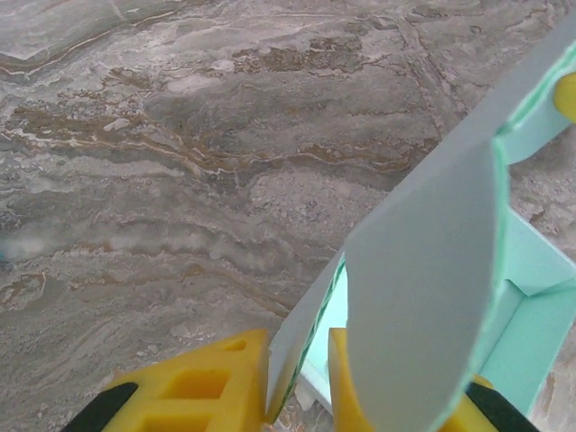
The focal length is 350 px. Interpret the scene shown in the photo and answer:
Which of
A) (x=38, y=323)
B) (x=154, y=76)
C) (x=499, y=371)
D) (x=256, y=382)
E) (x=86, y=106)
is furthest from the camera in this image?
(x=154, y=76)

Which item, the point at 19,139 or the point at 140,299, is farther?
the point at 19,139

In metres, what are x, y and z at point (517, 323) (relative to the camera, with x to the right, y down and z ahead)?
(0.140, 0.067, 0.218)

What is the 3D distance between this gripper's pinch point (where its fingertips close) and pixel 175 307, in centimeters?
12.1

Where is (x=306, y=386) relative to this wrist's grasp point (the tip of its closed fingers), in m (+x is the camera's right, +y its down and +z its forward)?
(0.006, 0.055, 0.092)

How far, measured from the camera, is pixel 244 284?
20.6cm

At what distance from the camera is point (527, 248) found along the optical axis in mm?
210

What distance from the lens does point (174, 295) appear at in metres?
0.196

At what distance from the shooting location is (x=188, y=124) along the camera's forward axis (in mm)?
246

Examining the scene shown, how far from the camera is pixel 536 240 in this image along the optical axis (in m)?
0.204

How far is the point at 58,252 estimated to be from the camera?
194 millimetres

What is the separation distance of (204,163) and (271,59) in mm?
113

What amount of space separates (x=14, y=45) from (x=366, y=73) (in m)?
0.265

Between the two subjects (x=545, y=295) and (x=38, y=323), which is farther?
(x=545, y=295)

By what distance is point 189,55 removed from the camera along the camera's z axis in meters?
0.272

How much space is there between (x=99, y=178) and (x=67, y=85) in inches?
3.13

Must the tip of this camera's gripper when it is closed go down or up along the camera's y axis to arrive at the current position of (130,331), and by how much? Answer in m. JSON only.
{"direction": "down", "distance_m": 0.026}

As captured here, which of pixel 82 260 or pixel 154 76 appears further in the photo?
pixel 154 76

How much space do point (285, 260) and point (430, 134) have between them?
0.164 meters

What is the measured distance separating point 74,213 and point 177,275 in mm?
72

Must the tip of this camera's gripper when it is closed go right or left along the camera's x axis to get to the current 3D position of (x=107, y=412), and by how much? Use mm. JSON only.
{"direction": "left", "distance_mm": 31}

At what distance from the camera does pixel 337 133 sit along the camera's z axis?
26.7 centimetres

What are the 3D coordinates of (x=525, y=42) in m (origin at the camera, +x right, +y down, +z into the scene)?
(0.245, -0.183, 0.367)

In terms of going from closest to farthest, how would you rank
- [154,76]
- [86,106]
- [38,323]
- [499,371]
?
[38,323]
[499,371]
[86,106]
[154,76]

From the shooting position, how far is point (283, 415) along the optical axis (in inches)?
7.15

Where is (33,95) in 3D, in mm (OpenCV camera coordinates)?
(-172, -80, 232)

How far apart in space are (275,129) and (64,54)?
0.161m
